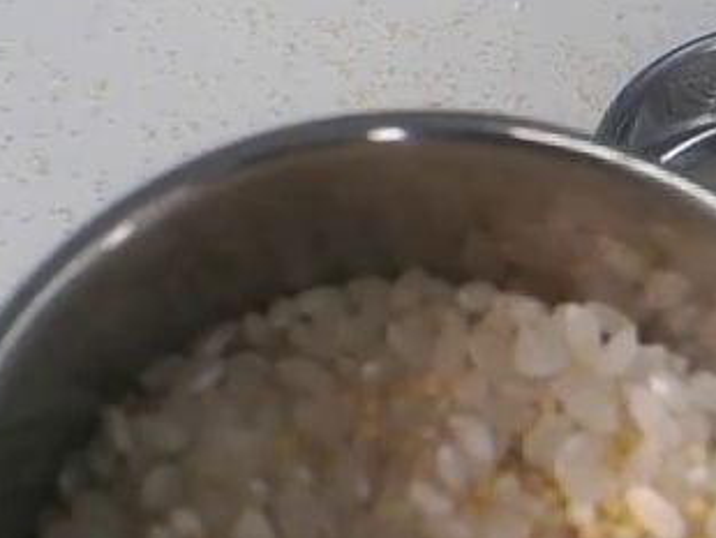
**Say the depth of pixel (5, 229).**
Approximately 36.2 cm

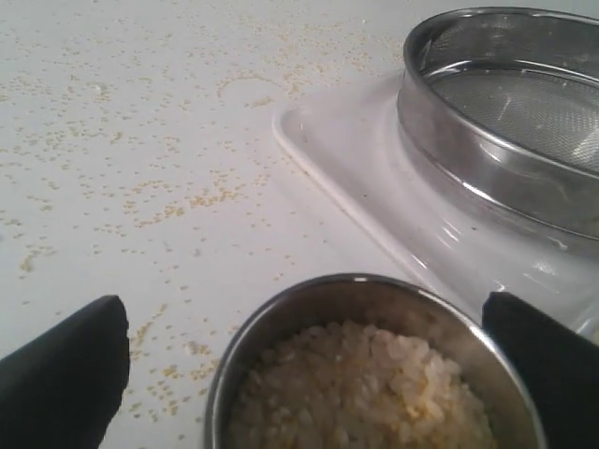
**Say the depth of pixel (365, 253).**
Approximately 22.2 cm

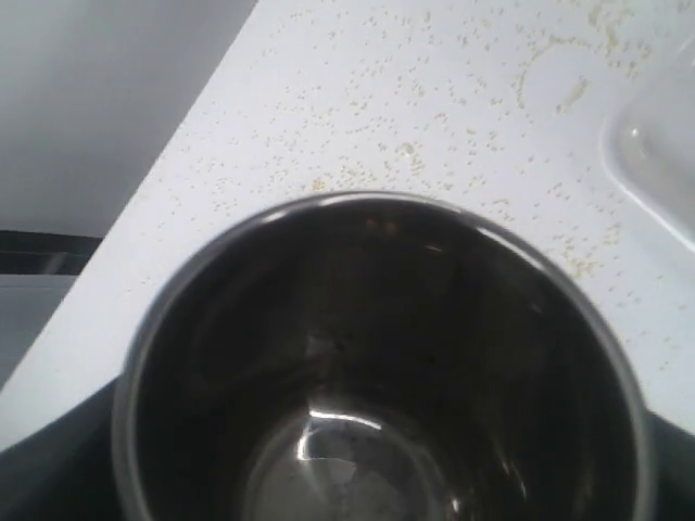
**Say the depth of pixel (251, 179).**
Approximately 42.6 cm

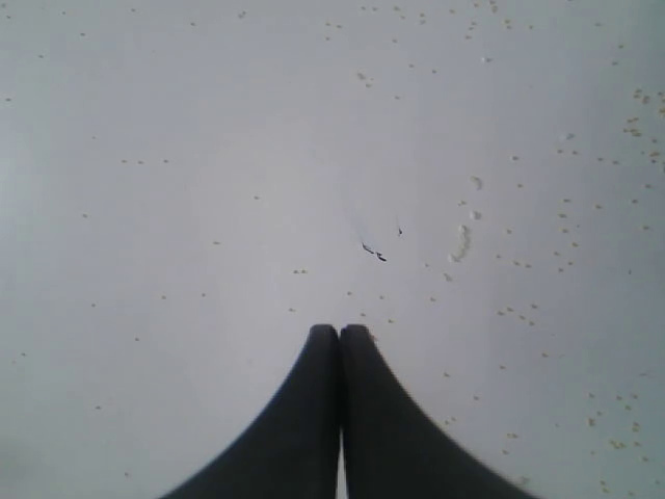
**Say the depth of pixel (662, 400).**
Approximately 22.8 cm

